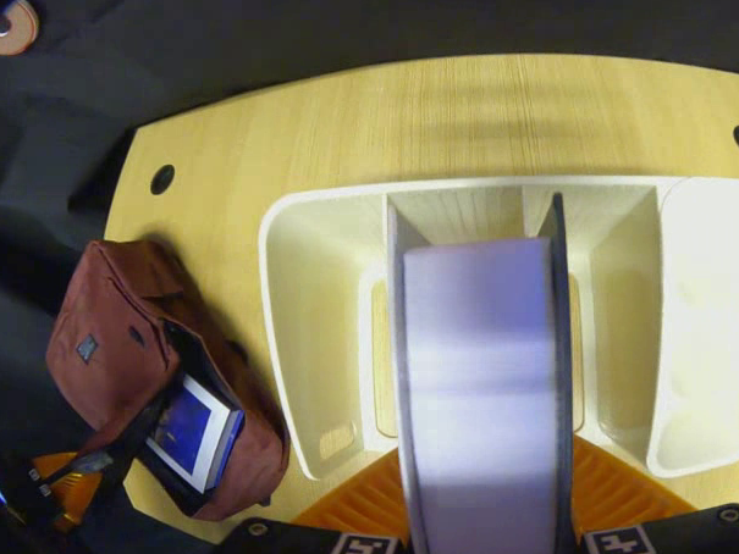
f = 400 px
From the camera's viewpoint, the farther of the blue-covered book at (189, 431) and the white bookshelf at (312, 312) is the blue-covered book.
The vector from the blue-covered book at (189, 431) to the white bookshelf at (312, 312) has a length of 26.7 cm.
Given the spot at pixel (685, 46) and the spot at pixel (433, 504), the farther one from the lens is the spot at pixel (685, 46).
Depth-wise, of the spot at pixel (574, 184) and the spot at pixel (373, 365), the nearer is the spot at pixel (574, 184).
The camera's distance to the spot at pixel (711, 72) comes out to 31.5 cm.
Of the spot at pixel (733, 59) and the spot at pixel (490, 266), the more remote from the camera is the spot at pixel (733, 59).
